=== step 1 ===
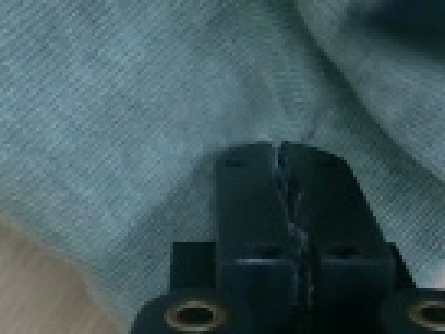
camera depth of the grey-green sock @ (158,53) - 10.3 cm
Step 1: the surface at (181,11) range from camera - 10.4 cm
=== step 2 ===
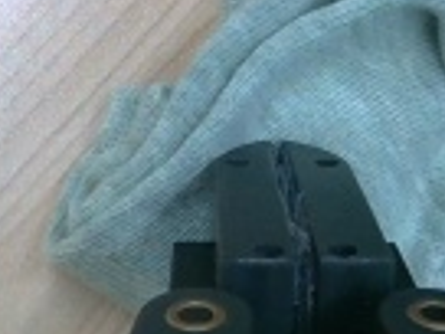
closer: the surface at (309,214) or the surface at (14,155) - the surface at (309,214)
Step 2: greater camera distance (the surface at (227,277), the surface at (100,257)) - the surface at (100,257)
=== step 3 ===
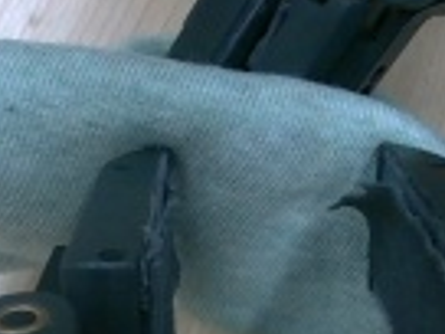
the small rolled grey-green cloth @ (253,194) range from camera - 8.9 cm
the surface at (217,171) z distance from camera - 8.8 cm
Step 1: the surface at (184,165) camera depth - 10.5 cm
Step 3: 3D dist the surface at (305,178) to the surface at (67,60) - 3.2 cm
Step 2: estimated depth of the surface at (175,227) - 10.1 cm
